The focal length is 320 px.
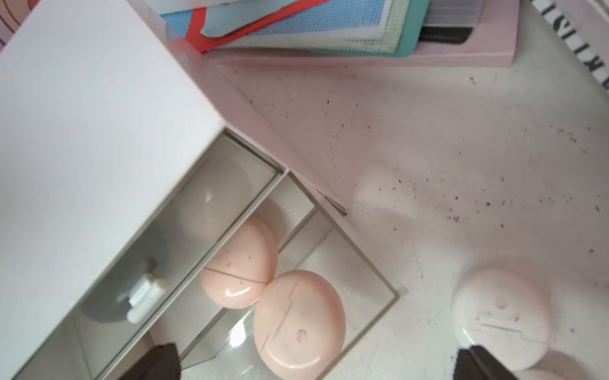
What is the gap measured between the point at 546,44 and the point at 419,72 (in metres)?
0.084

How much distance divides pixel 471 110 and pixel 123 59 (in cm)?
21.1

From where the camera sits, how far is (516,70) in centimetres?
20.9

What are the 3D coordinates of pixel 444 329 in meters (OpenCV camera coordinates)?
(0.088, 0.081, 0.194)

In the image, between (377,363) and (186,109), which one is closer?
(186,109)

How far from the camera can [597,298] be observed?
0.543ft

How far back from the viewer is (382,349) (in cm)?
20.6

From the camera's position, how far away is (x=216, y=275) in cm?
18.5

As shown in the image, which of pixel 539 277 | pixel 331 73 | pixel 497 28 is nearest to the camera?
pixel 539 277

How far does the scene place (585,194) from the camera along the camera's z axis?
178 mm

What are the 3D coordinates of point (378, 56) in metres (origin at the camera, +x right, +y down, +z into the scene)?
(0.054, -0.091, 0.226)

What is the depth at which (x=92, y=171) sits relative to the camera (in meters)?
0.137

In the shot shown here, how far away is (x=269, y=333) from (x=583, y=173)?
203 mm

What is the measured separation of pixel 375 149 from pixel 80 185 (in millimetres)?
181

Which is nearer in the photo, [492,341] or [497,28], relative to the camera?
[492,341]

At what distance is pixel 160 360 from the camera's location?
8.9cm

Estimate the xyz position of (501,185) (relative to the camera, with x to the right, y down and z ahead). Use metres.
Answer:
(0.128, -0.003, 0.197)

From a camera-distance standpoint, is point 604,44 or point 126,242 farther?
point 604,44

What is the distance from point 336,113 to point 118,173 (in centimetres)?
17.2

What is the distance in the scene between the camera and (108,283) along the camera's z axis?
0.435 ft

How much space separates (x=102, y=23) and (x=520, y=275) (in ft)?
0.853

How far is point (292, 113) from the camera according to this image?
0.277m

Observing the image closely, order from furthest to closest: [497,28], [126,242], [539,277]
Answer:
[497,28] > [539,277] > [126,242]
